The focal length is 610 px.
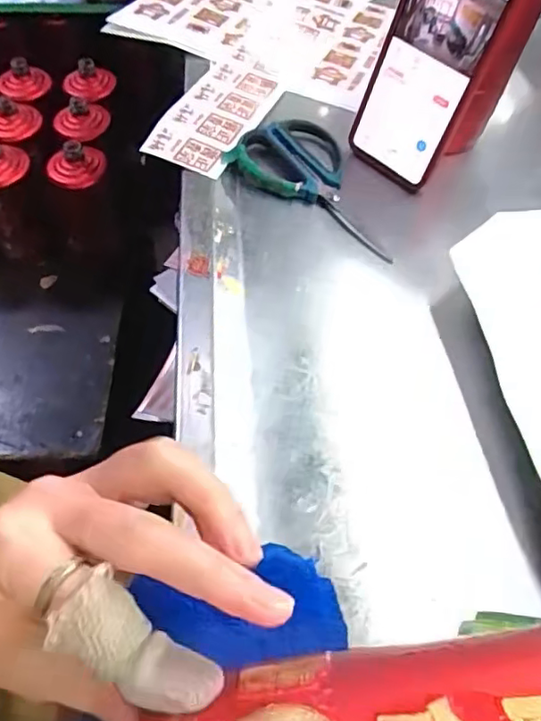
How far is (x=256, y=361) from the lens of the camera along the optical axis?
38.7 centimetres

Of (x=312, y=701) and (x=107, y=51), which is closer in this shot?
(x=312, y=701)

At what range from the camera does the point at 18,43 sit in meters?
1.066

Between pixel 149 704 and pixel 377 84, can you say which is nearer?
pixel 149 704

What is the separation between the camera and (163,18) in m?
0.599

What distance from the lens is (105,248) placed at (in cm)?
105.2

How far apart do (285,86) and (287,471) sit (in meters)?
0.385

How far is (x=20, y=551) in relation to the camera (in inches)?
8.08

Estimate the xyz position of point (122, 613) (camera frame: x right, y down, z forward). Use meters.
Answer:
(-0.047, 0.081, 0.197)

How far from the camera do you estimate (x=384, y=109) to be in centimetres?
48.3

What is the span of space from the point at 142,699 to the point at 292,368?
0.748ft

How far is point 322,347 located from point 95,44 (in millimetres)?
876

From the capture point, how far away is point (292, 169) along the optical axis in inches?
19.37

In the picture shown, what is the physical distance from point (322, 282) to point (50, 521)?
0.881 feet

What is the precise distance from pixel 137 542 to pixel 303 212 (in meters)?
0.330

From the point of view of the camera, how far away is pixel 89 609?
19.3cm

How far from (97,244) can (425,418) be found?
79.8 centimetres

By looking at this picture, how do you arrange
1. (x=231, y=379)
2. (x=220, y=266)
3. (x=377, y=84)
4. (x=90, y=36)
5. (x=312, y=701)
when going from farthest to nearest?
(x=90, y=36), (x=377, y=84), (x=220, y=266), (x=231, y=379), (x=312, y=701)

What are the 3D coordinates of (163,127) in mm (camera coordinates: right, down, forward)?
(-88, -193, 495)

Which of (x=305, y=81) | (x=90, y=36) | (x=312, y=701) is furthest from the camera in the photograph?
(x=90, y=36)

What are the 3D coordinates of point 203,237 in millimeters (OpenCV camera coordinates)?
(-49, -91, 444)

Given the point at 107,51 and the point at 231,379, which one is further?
the point at 107,51

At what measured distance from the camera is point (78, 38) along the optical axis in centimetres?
102.7
